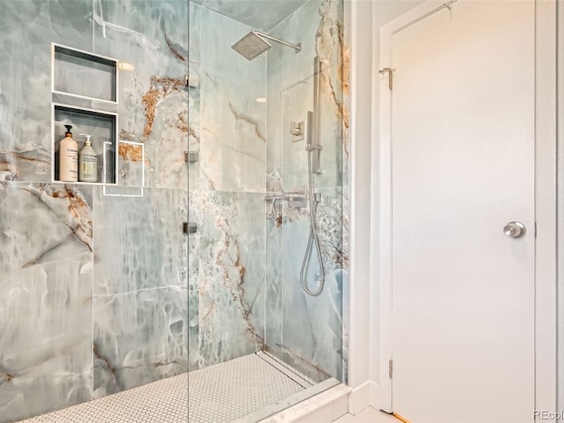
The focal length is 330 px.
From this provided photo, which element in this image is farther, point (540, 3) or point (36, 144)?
point (36, 144)

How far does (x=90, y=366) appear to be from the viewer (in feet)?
5.69

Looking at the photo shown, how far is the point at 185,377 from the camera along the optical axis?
6.46ft

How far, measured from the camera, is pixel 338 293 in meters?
1.76

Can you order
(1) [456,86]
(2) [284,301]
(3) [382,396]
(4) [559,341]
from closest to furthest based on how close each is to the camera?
(4) [559,341], (1) [456,86], (3) [382,396], (2) [284,301]

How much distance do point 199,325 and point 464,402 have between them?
1.47 m

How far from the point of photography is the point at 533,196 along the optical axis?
1.21 meters

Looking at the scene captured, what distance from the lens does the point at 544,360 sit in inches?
46.6

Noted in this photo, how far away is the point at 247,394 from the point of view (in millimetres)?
1694

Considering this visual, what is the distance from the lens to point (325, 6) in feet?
6.01

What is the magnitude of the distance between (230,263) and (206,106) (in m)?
1.01

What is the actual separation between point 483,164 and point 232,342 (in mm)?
1740

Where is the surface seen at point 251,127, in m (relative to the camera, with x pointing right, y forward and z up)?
(-0.20, 2.11, 0.54)

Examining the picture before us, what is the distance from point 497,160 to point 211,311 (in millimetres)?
1750

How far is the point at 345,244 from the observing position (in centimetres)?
172

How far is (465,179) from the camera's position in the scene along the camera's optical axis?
140 cm

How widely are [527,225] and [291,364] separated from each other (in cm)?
141

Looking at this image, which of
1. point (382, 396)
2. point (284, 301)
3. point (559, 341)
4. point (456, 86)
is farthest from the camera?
point (284, 301)

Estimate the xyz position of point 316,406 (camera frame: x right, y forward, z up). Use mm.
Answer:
(162, 1543, -923)

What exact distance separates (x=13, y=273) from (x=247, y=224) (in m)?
1.24

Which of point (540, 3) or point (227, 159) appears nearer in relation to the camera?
point (540, 3)

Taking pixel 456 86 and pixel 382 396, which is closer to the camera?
pixel 456 86

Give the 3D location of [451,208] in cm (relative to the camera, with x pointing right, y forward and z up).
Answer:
(75, 145, 2)
